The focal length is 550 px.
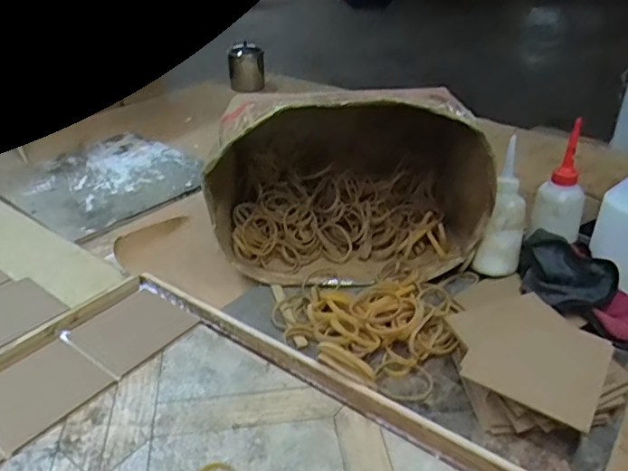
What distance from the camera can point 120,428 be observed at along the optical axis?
0.478m

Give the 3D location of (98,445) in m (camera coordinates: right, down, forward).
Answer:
(-0.183, 0.178, 0.464)

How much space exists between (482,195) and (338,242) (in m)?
0.185

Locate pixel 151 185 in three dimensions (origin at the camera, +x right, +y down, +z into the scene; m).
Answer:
(-0.260, -0.080, 0.873)

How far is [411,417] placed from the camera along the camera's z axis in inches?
18.18

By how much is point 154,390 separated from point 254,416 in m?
0.103

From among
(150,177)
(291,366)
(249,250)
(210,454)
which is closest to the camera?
(210,454)

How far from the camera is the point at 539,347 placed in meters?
0.500

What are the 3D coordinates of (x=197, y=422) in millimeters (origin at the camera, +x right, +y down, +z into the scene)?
(-103, 166, 484)

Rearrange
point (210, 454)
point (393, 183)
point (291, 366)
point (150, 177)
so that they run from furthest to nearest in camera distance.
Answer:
point (150, 177), point (393, 183), point (291, 366), point (210, 454)

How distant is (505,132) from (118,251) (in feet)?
2.465

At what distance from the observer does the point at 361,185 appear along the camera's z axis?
28.42 inches

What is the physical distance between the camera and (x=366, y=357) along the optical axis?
1.780 feet

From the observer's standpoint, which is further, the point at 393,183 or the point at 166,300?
the point at 393,183

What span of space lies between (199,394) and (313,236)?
24.8 centimetres

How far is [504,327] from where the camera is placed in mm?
528

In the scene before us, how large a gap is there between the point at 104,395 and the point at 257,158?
0.352m

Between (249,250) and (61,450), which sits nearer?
(61,450)

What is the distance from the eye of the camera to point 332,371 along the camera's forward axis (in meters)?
0.504

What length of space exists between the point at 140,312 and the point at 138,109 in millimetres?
739

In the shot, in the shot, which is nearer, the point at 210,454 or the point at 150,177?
the point at 210,454

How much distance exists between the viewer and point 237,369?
1.764 ft

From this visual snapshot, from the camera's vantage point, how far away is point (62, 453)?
458mm
